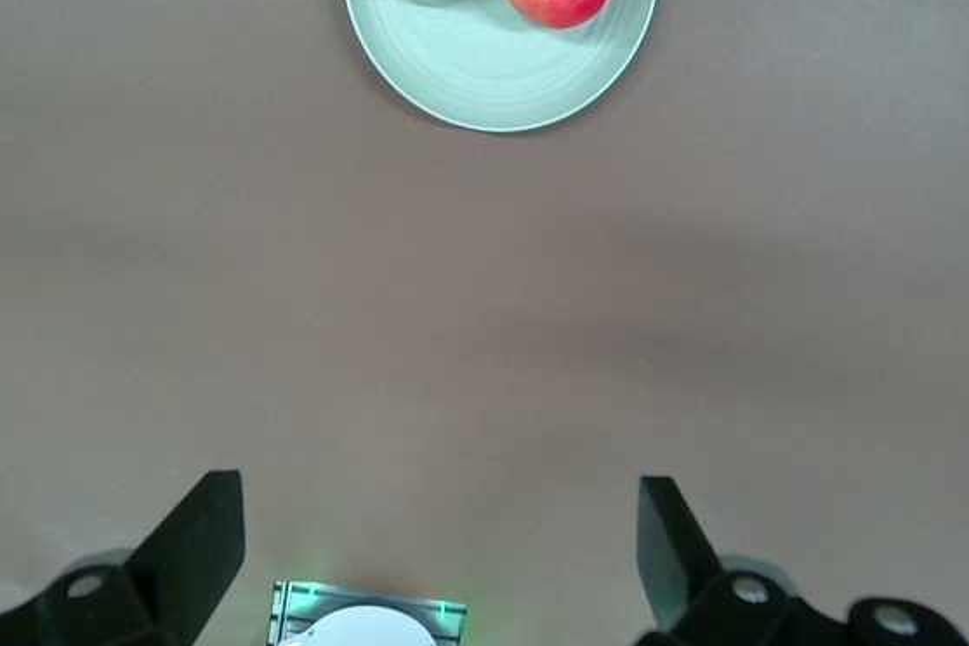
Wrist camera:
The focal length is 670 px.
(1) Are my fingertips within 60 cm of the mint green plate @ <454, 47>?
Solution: yep
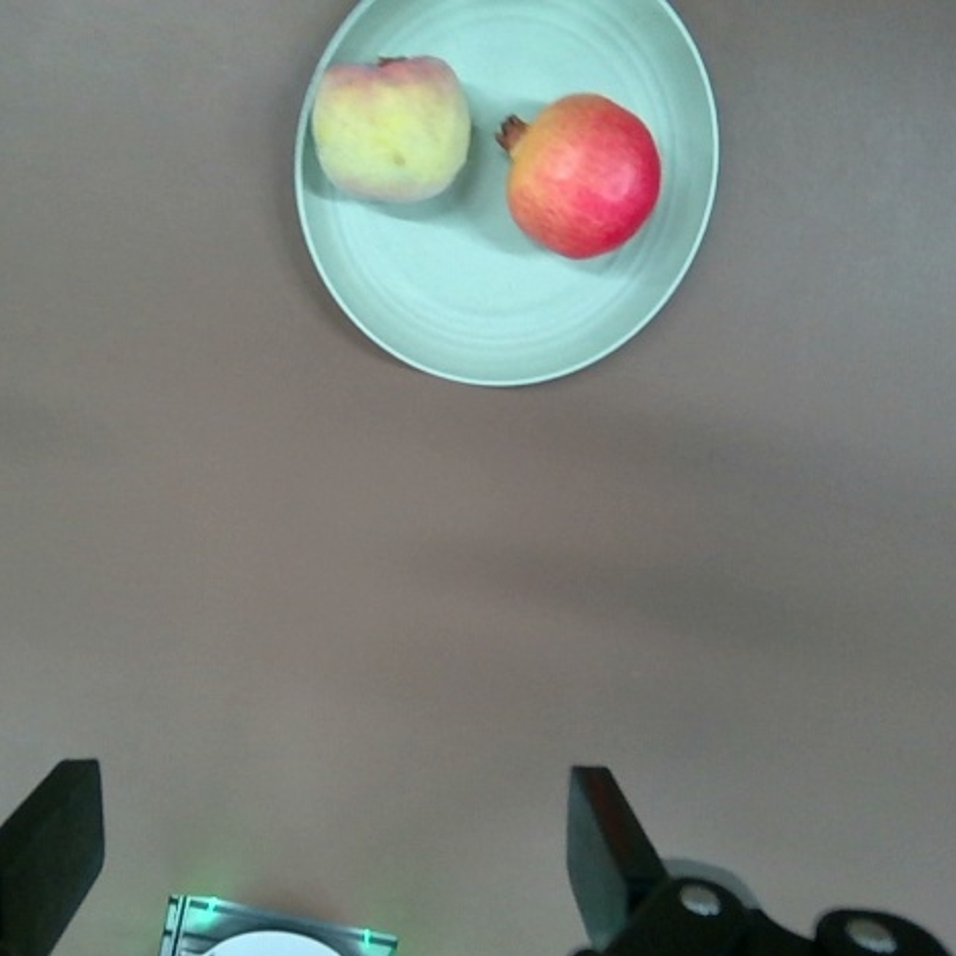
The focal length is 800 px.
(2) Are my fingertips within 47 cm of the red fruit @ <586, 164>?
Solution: yep
